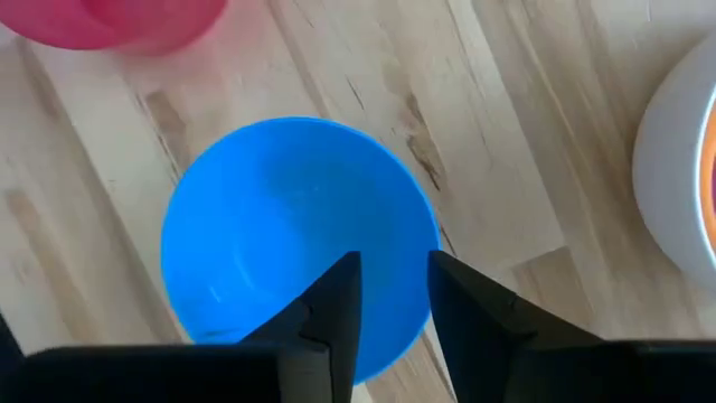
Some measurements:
Do we move right or left to line up with the white bowl located at <675, 149>?
A) left
B) right
B) right
What direction, left or right, puts the gripper in line with the blue bowl located at <297, 194>?
A) left
B) right
A) left
Would the gripper still be short of the white bowl located at <675, 149> after advancing 6 centimetres in the direction it points?
A) Yes
B) No
B) No
My hand camera: how far up or down to the white bowl located at <675, 149> from my aim?
A) up 2.6 centimetres
B) down 2.6 centimetres
A) up 2.6 centimetres
